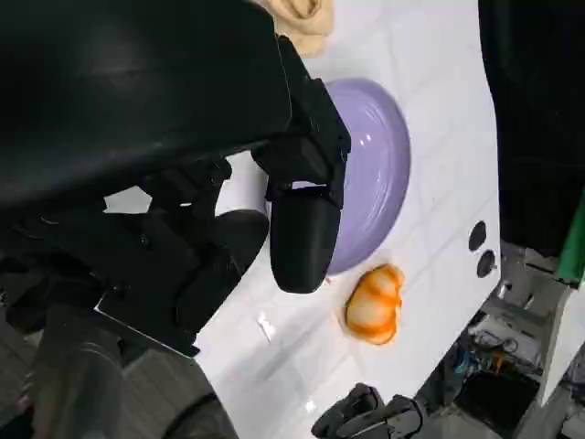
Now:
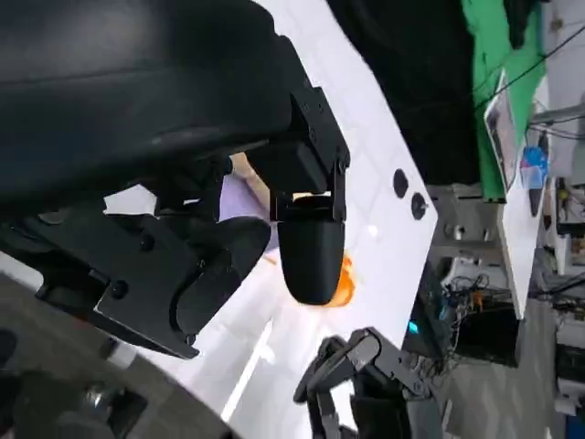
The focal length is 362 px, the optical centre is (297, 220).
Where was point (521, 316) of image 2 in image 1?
[542, 404]
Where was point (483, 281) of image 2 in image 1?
[511, 346]
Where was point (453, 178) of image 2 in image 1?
[531, 244]
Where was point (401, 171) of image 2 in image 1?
[483, 224]
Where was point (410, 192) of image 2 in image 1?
[484, 248]
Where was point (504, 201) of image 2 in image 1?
[575, 287]
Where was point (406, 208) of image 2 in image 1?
[472, 263]
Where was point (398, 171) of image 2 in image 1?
[481, 223]
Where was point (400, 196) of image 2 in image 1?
[472, 249]
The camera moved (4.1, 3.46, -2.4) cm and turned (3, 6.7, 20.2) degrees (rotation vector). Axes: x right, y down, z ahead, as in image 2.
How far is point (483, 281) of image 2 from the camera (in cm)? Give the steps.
In image 1: (511, 346)
Lens distortion: small
With the camera's turn undone = (511, 346) rotated by (-3, -6.7, -20.2) degrees = (492, 287)
Shift in x = 492 − 483 = 9 px, too small to triangulate
Depth ≈ 222.9 cm
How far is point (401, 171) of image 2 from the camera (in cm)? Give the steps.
In image 1: (483, 224)
Lens distortion: small
With the camera's turn undone = (483, 224) rotated by (-3, -6.7, -20.2) degrees = (427, 188)
Shift in x = 427 − 401 = 26 px
Pixels from centre = 427 − 297 = 130 px
Depth = (focal length × move right − pixels from centre × move ahead) ÷ shift = (362 × 4.1 − 130 × (-2.4)) ÷ 26 = (1484.2 − (-312)) ÷ 26 = 1796.2 ÷ 26 = 69.1 cm
